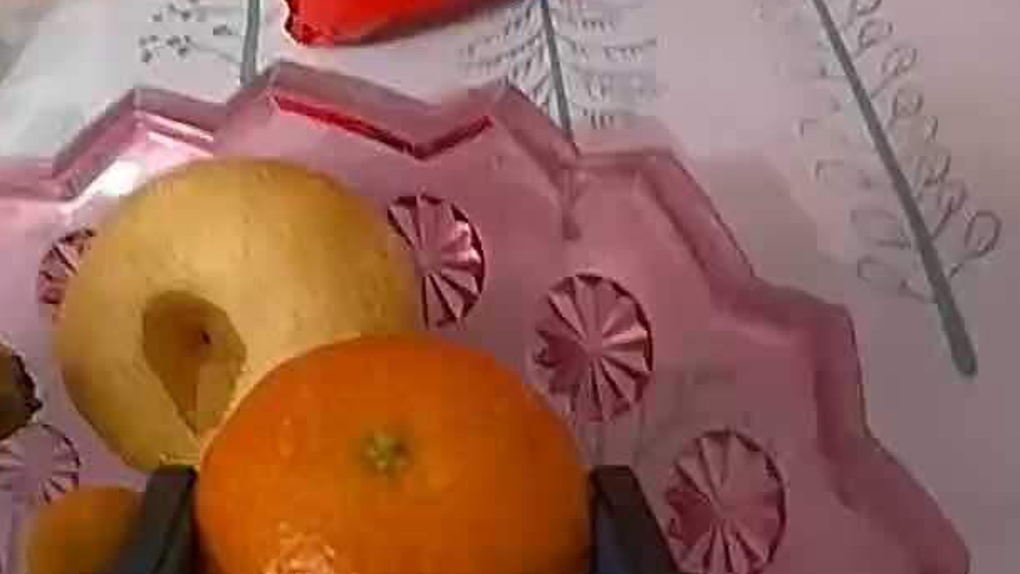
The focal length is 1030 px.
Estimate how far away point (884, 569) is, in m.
0.139
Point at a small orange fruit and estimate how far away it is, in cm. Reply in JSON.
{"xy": [391, 511], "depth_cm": 10.3}
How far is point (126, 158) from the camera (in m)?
0.240
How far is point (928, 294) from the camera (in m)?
0.228
